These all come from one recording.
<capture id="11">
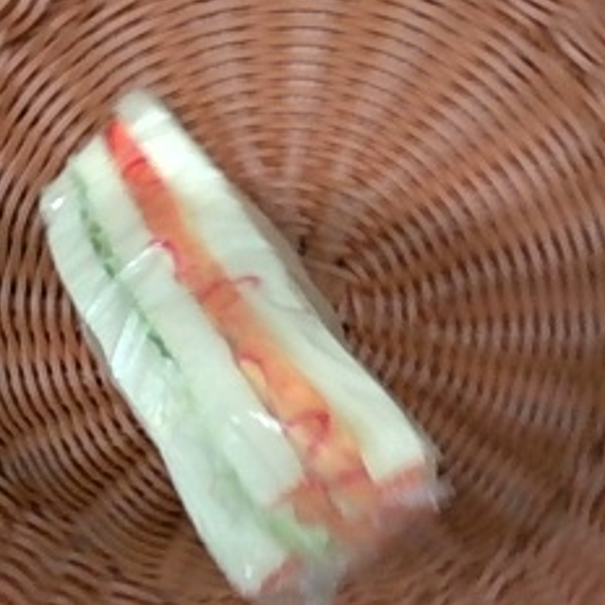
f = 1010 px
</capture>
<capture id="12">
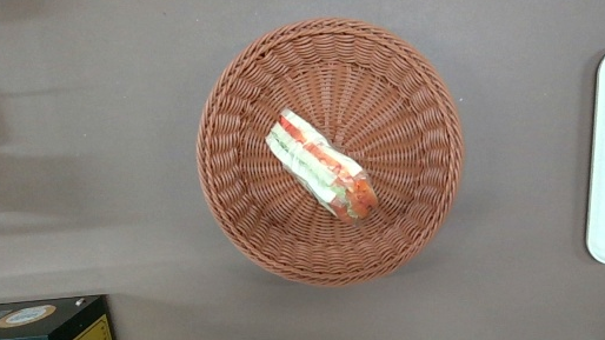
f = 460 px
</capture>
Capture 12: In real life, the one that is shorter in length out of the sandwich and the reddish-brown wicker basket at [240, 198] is the sandwich.
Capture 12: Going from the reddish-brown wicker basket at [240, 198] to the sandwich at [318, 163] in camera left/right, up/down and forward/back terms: 98 millimetres right, 31 millimetres up and 93 millimetres back.
